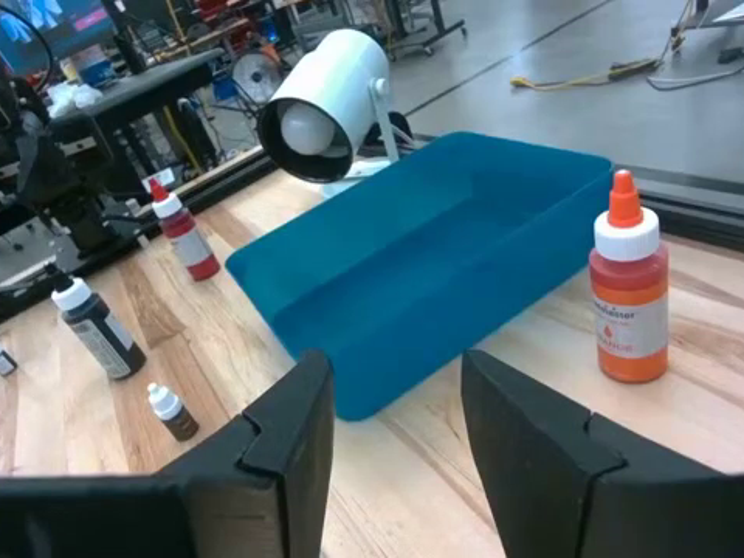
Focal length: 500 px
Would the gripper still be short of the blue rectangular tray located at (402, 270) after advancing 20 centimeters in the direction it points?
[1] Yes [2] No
[1] Yes
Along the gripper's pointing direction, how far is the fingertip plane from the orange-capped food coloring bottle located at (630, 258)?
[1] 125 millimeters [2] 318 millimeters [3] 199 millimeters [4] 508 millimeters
[1] 125 millimeters
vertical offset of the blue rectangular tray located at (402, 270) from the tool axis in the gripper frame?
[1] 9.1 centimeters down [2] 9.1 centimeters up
[1] 9.1 centimeters down
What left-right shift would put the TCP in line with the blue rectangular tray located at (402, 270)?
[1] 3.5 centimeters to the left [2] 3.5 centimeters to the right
[2] 3.5 centimeters to the right
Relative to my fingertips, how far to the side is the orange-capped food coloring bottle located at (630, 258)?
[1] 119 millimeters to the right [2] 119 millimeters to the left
[1] 119 millimeters to the right
